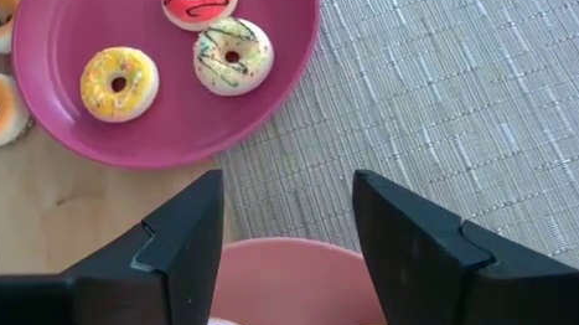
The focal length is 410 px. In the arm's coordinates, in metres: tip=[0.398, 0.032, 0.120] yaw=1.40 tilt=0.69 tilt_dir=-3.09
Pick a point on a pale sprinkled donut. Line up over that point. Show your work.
Pale sprinkled donut: pixel (233, 56)
Where the gripper would land: (317, 227)
Error right in the picture ≈ -0.046 m
Error up in the picture ≈ 0.101 m
Picture right, in the arm's axes = (cos(yaw), sin(yaw)) = (cos(1.40), sin(1.40)) = (0.170, 0.985)
Picture up, in the arm's axes = (-sin(yaw), cos(yaw)) = (-0.985, 0.170)
Move = error right × picture right + error up × picture up = -0.046 × (0.170, 0.985) + 0.101 × (-0.985, 0.170) = (-0.107, -0.028) m
Goal = tip + move = (0.398, 0.032) + (-0.107, -0.028) = (0.291, 0.004) m
Distance to move = √((-0.107)² + (-0.028)²) = 0.111 m
Lined up before the move (within 0.02 m)? 0.111 ≥ 0.02, so no
